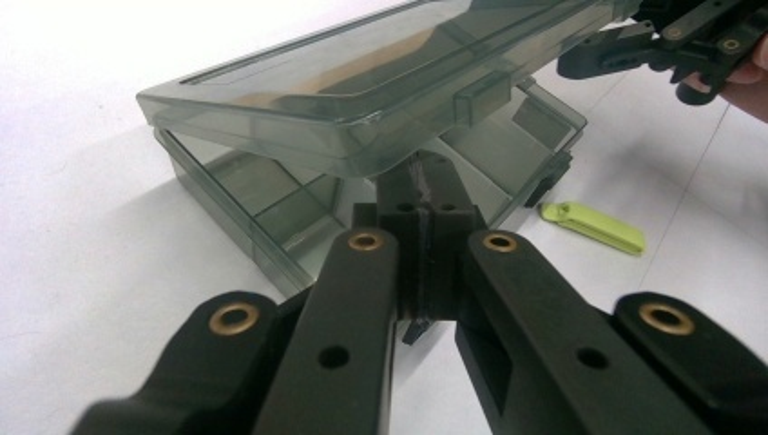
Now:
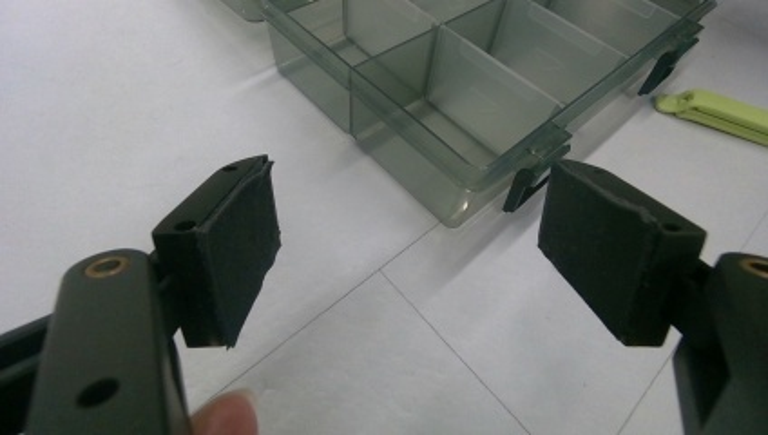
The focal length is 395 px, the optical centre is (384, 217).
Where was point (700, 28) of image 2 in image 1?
[570, 157]
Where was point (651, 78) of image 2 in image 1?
[534, 195]
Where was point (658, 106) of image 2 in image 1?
[543, 214]
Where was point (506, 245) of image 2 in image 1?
[406, 375]
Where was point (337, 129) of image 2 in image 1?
[242, 251]
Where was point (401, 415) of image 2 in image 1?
out of view
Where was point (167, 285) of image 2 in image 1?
on the gripper
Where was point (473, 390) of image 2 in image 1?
out of view
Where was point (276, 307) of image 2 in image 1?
out of view
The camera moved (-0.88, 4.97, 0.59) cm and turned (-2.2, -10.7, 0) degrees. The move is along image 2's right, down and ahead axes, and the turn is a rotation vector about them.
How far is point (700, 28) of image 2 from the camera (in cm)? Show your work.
Match in image 1: (570, 157)
Lens distortion: small
Corrected for the turn = (570, 157) rotated by (2.2, 10.7, 0) degrees = (672, 133)
Parallax in y = 133 - 28 = 105 px
Pixels from centre = 133 - 217 = -84 px
Depth = (focal length * move down - pixels from centre * move ahead) / parallax = (395 * 4.97 - (-84) * 0.59) / 105 = (1963.15 - (-49.56)) / 105 = 2012.71 / 105 = 19.2 cm
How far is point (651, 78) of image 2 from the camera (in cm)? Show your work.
Match in image 1: (534, 195)
Lens distortion: small
Corrected for the turn = (534, 195) rotated by (2.2, 10.7, 0) degrees = (627, 177)
Parallax in y = 177 - 78 = 99 px
Pixels from centre = 177 - 217 = -40 px
Depth = (focal length * move down - pixels from centre * move ahead) / parallax = (395 * 4.97 - (-40) * 0.59) / 99 = (1963.15 - (-23.6)) / 99 = 1986.75 / 99 = 20.1 cm
